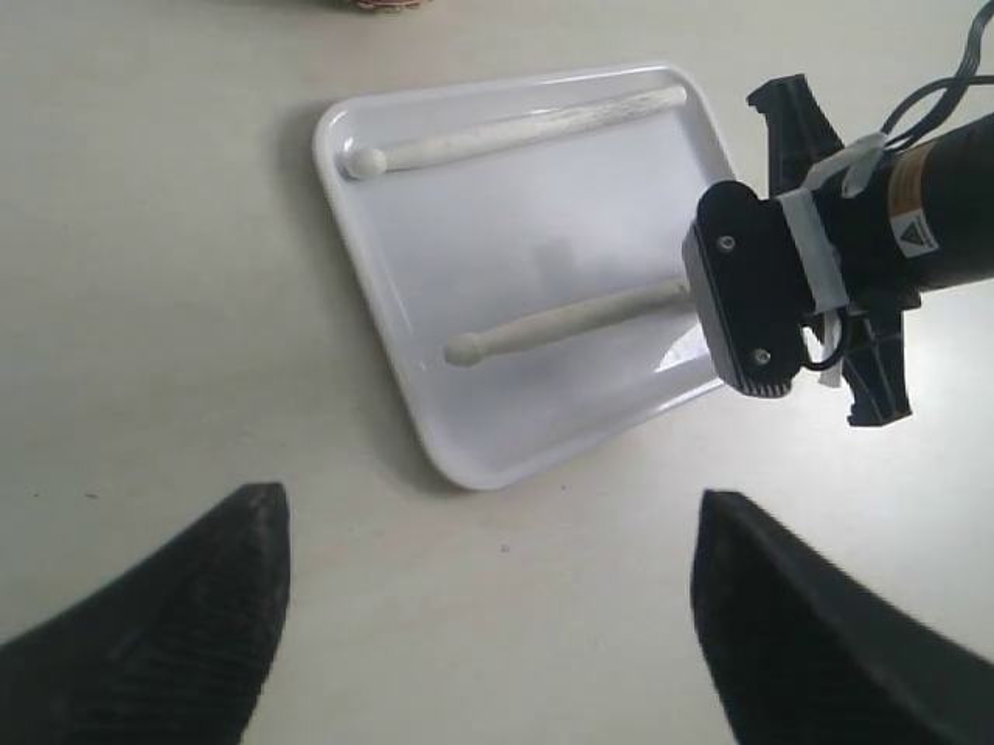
**Question:** Which way and how far, on each of its three axes, should the hand travel to reach the drumstick near (x=536, y=128) (cm)?
**Answer:** 2.1 cm right, 3.3 cm up, 32.8 cm forward

**Question:** left/right distance from the fingertips to the tray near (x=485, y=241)
Report lengths in cm.
**Answer:** 0.7 cm left

**Question:** tcp to the tray along the approach axis, how far
Report lengths in cm.
**Answer:** 27.9 cm

